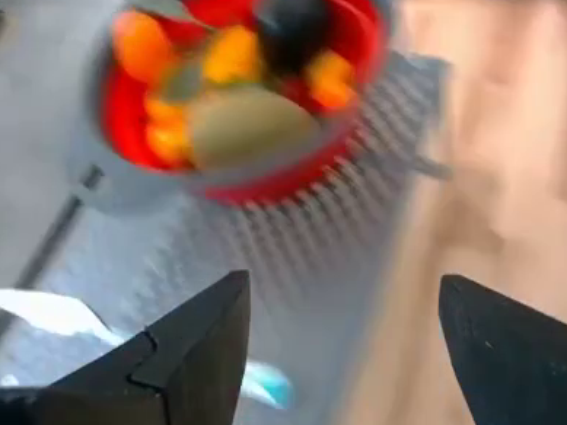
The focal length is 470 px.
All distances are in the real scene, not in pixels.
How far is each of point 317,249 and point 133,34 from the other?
0.581 ft

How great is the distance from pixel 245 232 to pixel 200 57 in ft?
0.389

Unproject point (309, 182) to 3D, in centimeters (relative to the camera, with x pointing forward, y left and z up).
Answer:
(28.5, -1.6, 1.8)

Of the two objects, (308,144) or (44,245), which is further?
(44,245)

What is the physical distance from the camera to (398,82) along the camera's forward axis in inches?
13.28

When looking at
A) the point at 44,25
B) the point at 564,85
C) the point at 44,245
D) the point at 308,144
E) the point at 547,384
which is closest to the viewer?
the point at 547,384

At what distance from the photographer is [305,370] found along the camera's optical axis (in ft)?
0.834

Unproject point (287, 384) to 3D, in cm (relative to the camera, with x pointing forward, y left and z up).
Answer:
(24.8, -0.3, -9.1)

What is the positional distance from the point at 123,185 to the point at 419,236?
0.884ft

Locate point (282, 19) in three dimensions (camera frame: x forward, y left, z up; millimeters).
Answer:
(289, 1, 119)

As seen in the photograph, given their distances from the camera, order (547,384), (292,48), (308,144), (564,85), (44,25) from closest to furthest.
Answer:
(547,384) < (308,144) < (292,48) < (564,85) < (44,25)

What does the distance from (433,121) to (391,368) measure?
195mm

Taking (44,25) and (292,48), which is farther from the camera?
(44,25)

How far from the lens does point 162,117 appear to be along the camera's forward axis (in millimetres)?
289

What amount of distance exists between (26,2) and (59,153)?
3.982ft

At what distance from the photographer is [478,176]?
432 mm

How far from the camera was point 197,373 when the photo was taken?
0.070 metres

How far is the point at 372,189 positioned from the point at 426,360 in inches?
6.19

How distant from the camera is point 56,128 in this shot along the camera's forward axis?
2019mm

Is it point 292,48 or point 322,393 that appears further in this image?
point 292,48

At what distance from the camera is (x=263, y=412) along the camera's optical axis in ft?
0.812

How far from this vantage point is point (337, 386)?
0.247m

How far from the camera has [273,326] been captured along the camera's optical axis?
0.890ft
